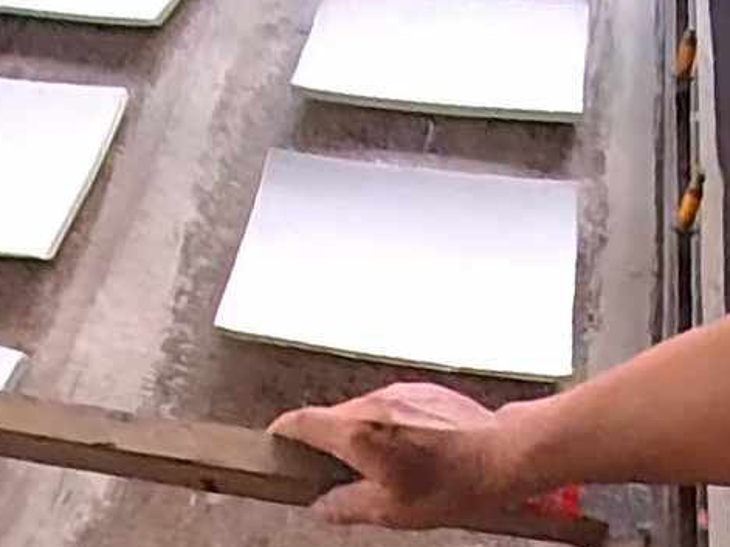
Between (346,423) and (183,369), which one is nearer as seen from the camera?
(346,423)

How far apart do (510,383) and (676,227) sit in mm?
176

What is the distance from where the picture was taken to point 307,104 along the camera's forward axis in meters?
0.91

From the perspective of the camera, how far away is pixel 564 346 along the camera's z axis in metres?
0.73

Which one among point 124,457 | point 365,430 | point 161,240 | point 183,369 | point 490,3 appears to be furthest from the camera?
point 490,3

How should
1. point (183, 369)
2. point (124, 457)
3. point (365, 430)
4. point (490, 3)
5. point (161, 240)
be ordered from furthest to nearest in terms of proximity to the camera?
point (490, 3), point (161, 240), point (183, 369), point (124, 457), point (365, 430)

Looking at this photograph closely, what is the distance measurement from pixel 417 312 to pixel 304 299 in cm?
8.6

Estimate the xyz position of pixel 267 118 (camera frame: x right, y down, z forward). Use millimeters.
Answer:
(-88, -141, 910)

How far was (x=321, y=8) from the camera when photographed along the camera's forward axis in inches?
40.57

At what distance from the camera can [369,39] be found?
1.05 meters

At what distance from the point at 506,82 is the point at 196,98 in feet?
1.14

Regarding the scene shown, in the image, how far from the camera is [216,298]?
2.585 ft

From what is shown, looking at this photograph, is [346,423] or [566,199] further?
[566,199]

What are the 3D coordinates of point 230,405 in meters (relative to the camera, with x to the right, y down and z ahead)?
(-0.098, 0.096, 0.738)

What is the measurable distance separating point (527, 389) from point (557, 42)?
1.447ft

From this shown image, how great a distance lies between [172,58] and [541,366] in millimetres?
484

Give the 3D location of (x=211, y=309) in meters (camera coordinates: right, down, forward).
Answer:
(-0.119, 0.028, 0.782)

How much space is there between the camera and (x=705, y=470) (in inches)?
19.40

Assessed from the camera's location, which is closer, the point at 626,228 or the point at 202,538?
the point at 202,538

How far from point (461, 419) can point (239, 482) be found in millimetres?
147

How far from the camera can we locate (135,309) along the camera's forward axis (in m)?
0.79

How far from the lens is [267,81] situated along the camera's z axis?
0.94 metres

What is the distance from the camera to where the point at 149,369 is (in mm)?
756
